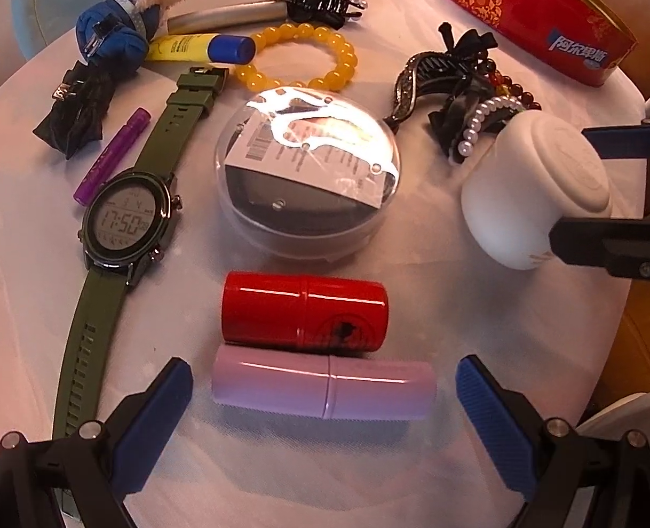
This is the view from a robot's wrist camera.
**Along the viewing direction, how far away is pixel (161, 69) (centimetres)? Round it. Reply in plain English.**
Pixel (161, 69) is at a depth of 16 centimetres.

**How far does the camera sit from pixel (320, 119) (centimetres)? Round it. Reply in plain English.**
Pixel (320, 119) sits 13 centimetres from the camera.

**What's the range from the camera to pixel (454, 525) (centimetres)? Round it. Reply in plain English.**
The depth of pixel (454, 525) is 10 centimetres.

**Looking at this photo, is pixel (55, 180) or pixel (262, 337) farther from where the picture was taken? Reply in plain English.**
Between pixel (55, 180) and pixel (262, 337), the greater distance from the camera belongs to pixel (55, 180).

